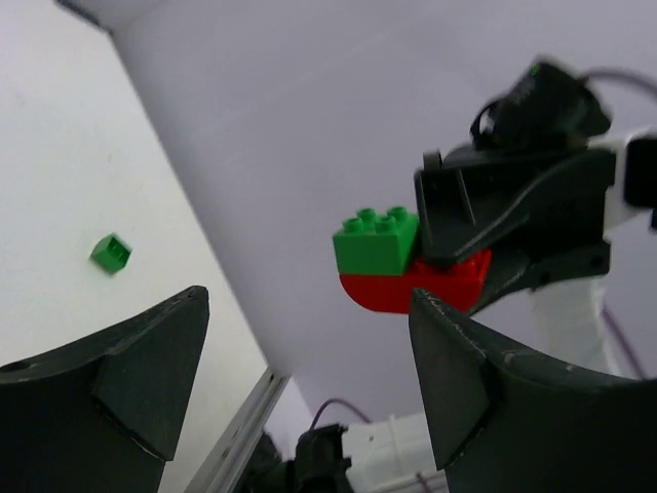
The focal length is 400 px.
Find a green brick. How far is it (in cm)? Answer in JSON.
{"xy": [375, 243], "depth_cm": 17.6}
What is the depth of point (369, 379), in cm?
79.5
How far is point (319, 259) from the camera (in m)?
0.773
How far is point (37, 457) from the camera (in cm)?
6.4
